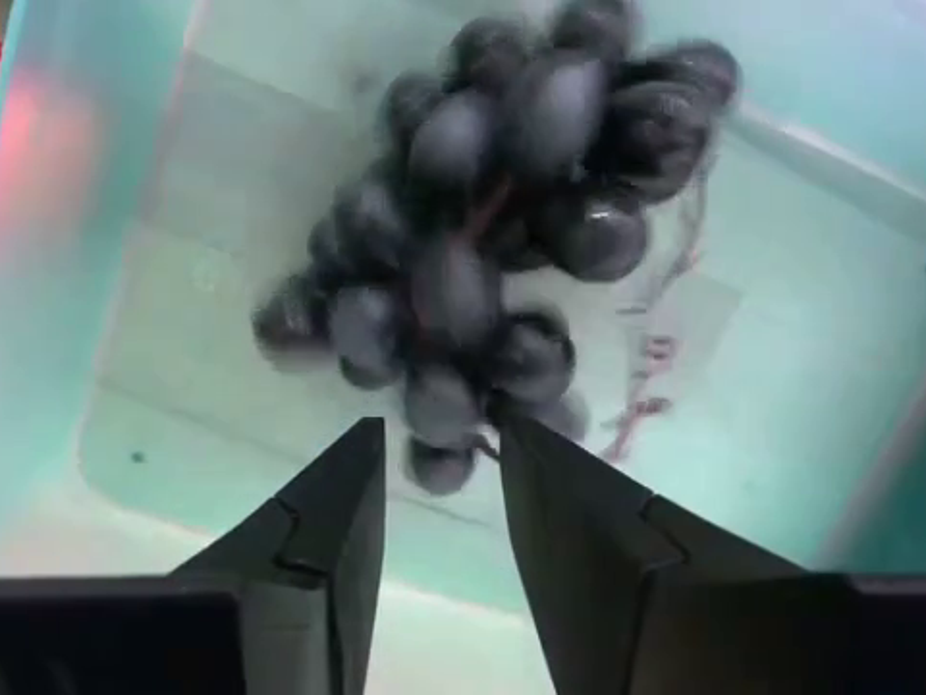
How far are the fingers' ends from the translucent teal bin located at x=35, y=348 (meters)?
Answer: 0.124
